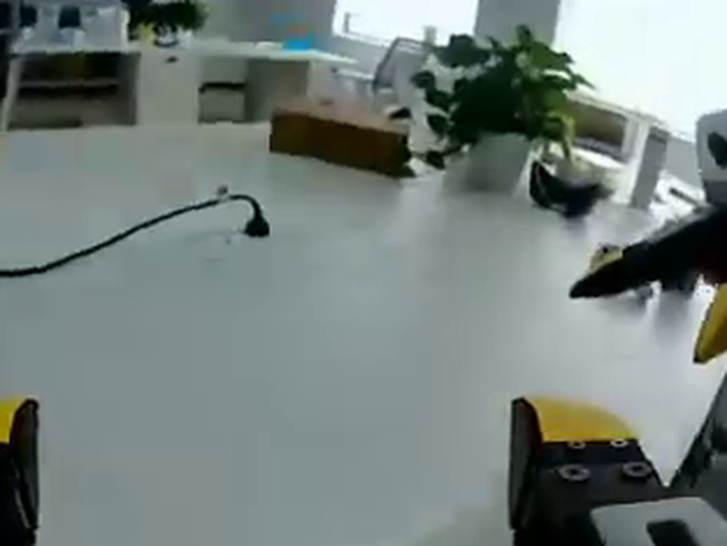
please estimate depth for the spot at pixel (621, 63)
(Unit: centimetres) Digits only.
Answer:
229.5
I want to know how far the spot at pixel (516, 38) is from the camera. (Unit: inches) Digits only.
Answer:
39.2
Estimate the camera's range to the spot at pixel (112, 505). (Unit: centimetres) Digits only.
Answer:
28.3
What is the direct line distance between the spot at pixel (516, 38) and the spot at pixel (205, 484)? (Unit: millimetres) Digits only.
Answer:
1063
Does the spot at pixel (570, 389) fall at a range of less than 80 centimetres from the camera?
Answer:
yep
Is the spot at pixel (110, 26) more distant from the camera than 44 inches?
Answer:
yep
